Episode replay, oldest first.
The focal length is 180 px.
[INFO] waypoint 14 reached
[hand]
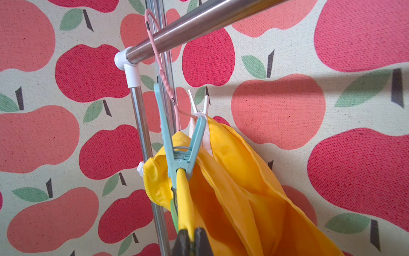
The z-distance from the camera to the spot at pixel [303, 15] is 31.7 cm.
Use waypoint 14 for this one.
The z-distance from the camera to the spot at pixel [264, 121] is 39.7 cm.
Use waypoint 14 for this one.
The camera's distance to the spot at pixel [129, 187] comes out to 52.8 cm.
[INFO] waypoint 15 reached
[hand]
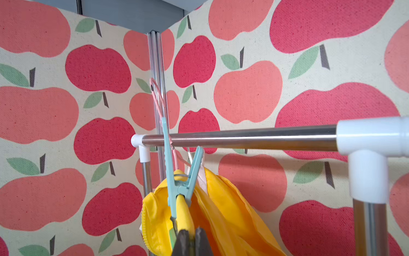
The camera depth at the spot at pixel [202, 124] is 56.9 cm.
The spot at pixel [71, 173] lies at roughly 46.3 cm from the camera.
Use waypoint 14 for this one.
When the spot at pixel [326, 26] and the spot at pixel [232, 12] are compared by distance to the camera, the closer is the spot at pixel [232, 12].
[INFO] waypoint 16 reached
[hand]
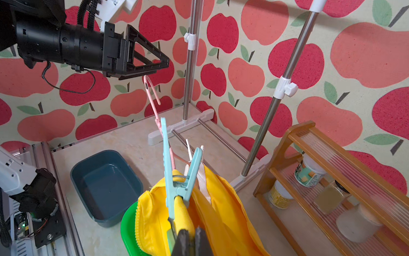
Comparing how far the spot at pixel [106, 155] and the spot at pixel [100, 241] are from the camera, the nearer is the spot at pixel [100, 241].
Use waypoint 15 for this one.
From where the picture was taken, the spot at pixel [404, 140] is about 12.9 cm away.
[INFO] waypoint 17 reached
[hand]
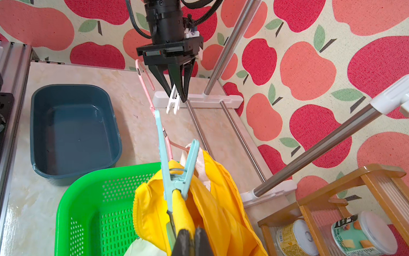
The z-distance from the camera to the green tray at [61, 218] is 26.3 cm.
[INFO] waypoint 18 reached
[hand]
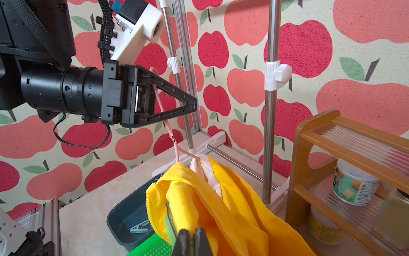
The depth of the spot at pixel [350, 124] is 37.4 cm.
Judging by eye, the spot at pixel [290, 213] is 47.3 cm from the camera.
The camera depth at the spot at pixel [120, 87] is 18.7 cm.
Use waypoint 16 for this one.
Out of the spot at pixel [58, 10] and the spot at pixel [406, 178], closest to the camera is the spot at pixel [58, 10].
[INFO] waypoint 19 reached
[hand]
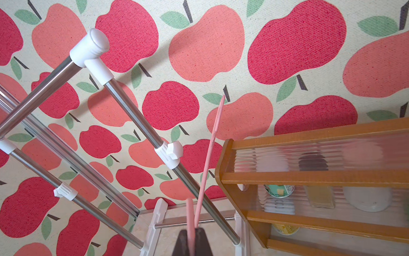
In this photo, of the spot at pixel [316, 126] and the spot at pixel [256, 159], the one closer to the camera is the spot at pixel [256, 159].
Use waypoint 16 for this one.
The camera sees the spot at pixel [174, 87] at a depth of 100.1 cm.
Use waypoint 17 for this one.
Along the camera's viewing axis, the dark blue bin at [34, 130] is 35.3 cm out.
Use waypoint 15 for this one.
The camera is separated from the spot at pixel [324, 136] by 16.4 cm.
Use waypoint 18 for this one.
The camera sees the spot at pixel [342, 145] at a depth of 33.0 cm.
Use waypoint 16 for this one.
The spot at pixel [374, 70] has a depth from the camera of 52.7 cm.
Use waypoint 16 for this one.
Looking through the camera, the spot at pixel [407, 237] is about 34.1 cm away.
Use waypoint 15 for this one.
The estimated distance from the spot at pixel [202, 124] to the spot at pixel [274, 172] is 24.0 cm.
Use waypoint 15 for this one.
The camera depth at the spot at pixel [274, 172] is 43.1 cm.
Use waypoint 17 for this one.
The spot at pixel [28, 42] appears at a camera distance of 54.7 cm.
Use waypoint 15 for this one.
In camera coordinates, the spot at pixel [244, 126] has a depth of 47.6 cm.
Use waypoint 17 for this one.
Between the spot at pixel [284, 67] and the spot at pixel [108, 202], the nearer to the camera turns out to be the spot at pixel [108, 202].
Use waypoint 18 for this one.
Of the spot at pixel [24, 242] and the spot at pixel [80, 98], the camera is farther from the spot at pixel [24, 242].
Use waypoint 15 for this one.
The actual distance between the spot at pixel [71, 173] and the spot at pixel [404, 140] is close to 60.1 cm.
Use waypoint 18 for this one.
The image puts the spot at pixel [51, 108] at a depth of 19.9 cm.
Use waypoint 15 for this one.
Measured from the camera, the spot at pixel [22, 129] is 39.5 cm away.
